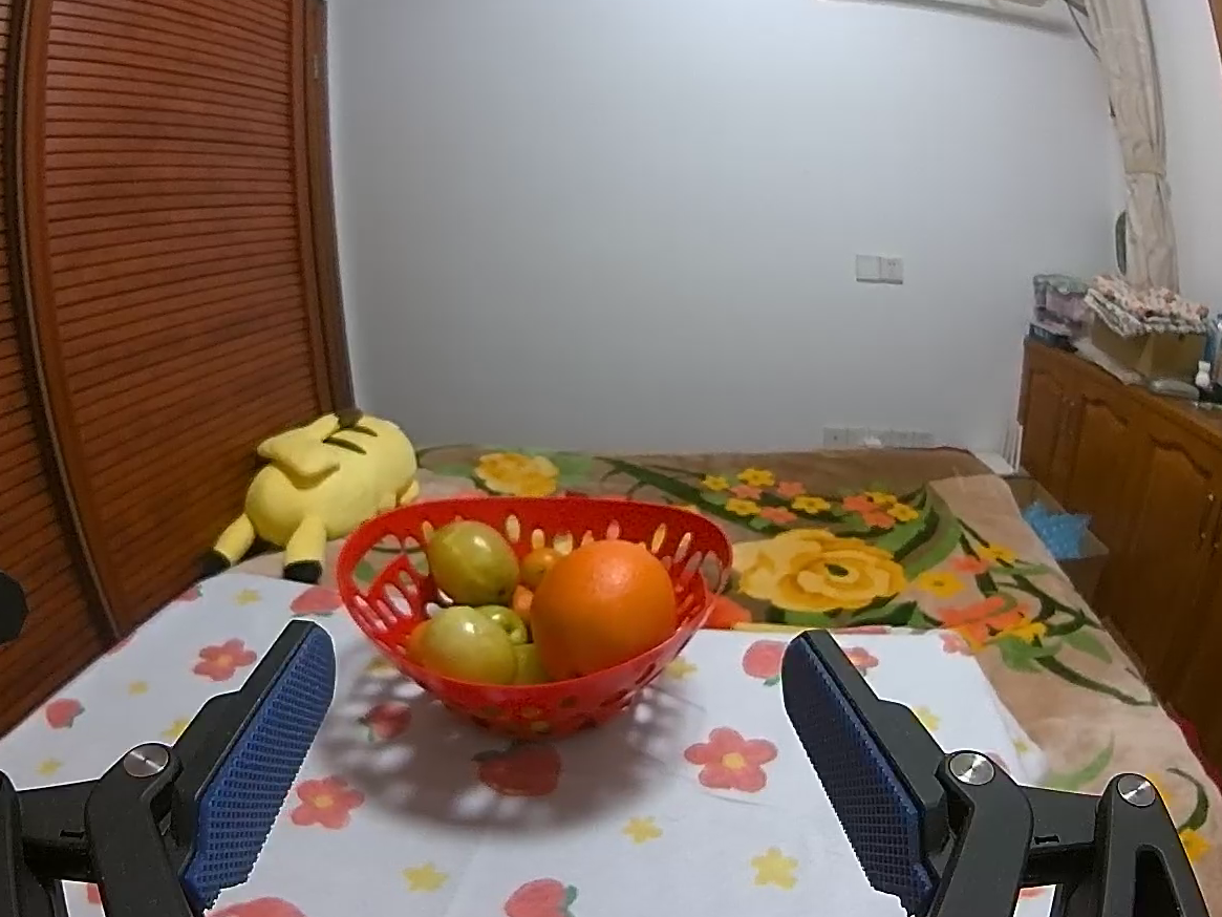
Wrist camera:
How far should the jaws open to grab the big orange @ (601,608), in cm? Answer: Approximately 7.6 centimetres
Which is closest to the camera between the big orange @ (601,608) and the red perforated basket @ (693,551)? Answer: The big orange
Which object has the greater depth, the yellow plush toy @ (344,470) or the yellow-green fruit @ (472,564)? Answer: The yellow plush toy
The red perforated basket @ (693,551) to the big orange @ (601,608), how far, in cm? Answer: Approximately 13.6 centimetres
